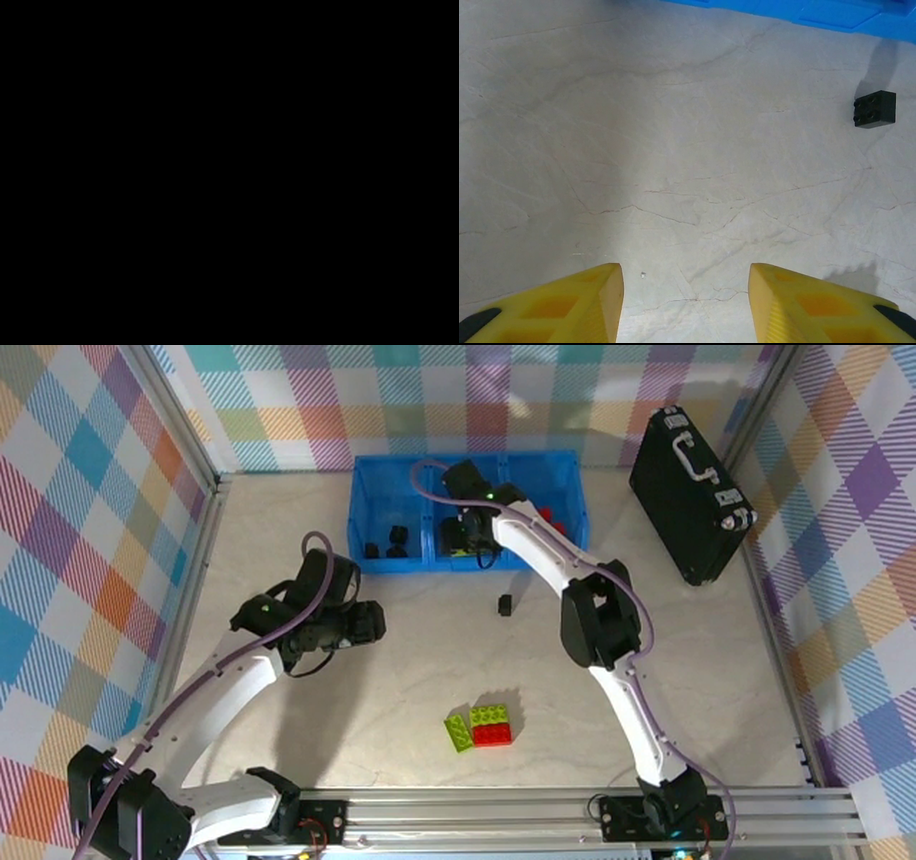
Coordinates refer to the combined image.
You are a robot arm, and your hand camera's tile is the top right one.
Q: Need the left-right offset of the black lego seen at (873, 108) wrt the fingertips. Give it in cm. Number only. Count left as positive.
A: -19.4
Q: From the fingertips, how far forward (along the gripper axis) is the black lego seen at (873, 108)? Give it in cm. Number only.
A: 21.5
